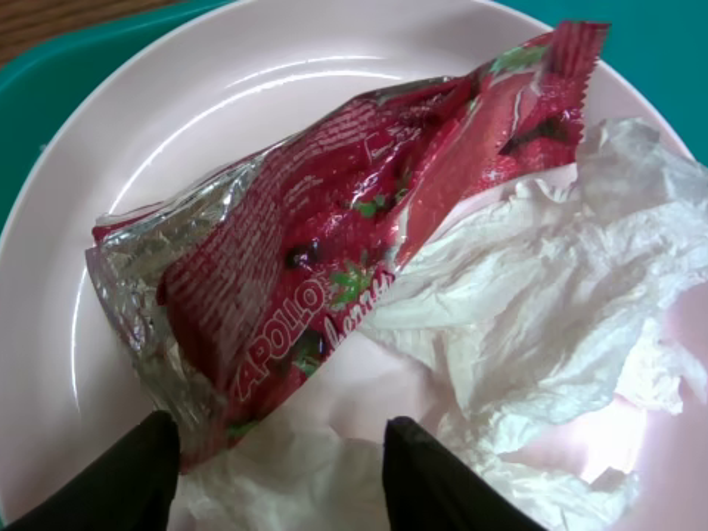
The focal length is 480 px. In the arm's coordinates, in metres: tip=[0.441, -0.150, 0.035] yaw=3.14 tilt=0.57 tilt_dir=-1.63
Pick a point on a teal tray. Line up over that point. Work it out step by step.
Teal tray: pixel (676, 46)
Going straight down, the gripper lands at: (274, 412)
Error right in the image ≈ 0.124 m
Error up in the image ≈ 0.109 m
Image right, in the arm's axes = (cos(yaw), sin(yaw)) = (cos(3.14), sin(3.14)) = (-1.000, 0.002)
Image up, in the arm's axes = (-sin(yaw), cos(yaw)) = (-0.002, -1.000)
Move = error right × image right + error up × image up = 0.124 × (-1.000, 0.002) + 0.109 × (-0.002, -1.000) = (-0.124, -0.109) m
Goal = tip + move = (0.441, -0.150) + (-0.124, -0.109) = (0.317, -0.259) m
Length of the move = √((-0.124)² + (-0.109)²) = 0.165 m
Lined up before the move (within 0.02 m)? 0.165 ≥ 0.02, so no
